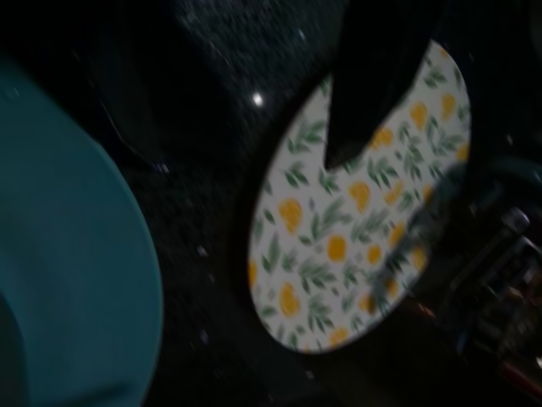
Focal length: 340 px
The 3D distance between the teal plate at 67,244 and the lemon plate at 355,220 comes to 16 centimetres.
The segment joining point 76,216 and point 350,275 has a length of 17 centimetres.
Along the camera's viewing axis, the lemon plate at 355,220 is 21 centimetres out.
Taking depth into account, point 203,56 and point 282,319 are 14 centimetres apart.
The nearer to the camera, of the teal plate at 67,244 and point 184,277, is the teal plate at 67,244.
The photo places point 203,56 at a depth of 12 centimetres.
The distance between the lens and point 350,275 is 23 centimetres.
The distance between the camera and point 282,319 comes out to 19 centimetres.
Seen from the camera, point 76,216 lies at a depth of 10 centimetres.
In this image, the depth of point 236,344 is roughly 18 centimetres.
